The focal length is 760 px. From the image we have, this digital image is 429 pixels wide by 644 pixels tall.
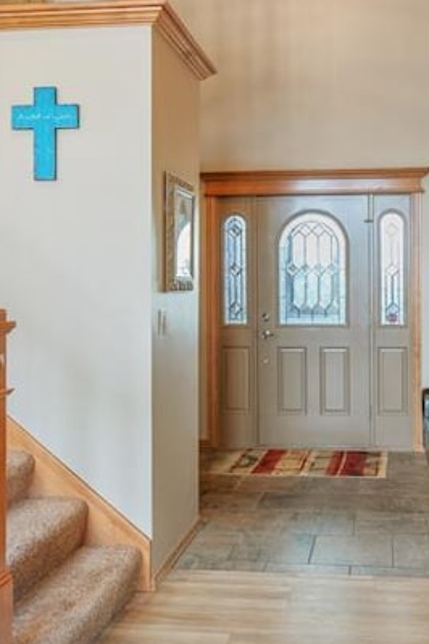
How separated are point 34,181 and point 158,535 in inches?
66.5

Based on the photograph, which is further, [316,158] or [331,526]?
[316,158]

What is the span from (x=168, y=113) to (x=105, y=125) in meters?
0.34

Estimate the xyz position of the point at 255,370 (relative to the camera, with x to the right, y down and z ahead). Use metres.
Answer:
(0.37, 0.41, 6.59)

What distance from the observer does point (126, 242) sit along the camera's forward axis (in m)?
3.41

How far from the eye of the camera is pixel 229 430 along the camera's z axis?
21.9ft

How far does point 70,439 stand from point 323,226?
3528 mm

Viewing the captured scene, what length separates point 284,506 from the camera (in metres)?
4.70

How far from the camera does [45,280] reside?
3.51 meters

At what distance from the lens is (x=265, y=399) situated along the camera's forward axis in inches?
259

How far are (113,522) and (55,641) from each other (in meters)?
0.85

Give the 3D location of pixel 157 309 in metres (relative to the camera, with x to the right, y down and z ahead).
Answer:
(-0.24, -0.06, 3.46)

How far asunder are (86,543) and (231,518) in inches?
45.2

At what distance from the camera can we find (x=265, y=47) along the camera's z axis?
21.0 ft

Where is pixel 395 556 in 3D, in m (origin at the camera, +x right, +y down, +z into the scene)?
(0.91, 1.15, 3.75)

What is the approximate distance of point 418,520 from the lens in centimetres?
430

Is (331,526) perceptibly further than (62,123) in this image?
Yes

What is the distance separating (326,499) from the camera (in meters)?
4.82

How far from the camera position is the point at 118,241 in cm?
342

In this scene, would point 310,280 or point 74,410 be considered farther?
point 310,280

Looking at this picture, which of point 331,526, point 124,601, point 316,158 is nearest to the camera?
point 124,601

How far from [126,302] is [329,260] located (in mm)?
3315

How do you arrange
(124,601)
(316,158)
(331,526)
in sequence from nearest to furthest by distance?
(124,601), (331,526), (316,158)
